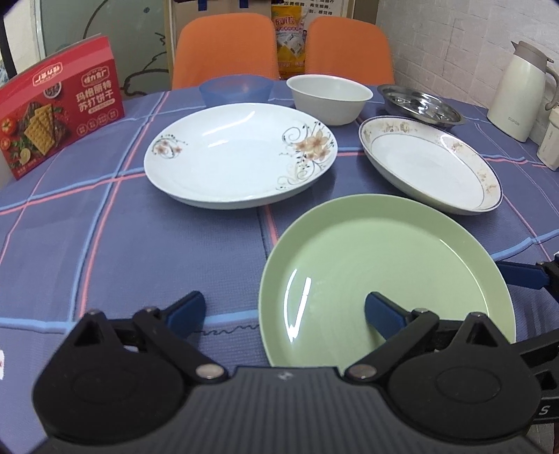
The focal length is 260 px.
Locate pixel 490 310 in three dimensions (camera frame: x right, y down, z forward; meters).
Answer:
(0.149, 0.058, 0.143)

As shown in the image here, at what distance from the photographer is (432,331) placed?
80mm

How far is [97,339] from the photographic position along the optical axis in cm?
7.2

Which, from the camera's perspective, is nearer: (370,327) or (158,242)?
(370,327)

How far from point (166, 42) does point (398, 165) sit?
51.28 inches

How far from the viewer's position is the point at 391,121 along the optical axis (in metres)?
0.286

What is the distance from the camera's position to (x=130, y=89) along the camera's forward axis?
1.079m

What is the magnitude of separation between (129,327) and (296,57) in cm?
127.1

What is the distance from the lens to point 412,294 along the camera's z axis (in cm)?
15.8

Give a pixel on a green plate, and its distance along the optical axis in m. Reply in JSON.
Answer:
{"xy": [384, 265], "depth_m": 0.172}

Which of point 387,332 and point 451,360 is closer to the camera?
point 451,360

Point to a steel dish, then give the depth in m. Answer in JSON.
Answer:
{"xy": [421, 105], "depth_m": 0.345}

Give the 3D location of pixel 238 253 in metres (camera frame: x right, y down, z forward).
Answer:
(-0.034, 0.014, 0.174)

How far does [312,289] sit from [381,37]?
1.047m

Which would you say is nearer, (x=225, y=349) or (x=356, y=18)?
(x=225, y=349)

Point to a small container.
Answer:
(550, 140)

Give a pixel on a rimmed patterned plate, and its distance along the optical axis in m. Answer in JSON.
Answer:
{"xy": [430, 164], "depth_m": 0.265}

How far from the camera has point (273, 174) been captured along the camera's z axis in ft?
0.749

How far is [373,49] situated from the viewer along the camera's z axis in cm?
76.9

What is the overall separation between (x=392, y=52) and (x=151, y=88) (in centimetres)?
126.4

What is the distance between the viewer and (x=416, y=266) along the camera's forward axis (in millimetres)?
173

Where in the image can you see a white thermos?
(521, 91)

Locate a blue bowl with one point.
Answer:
(236, 89)
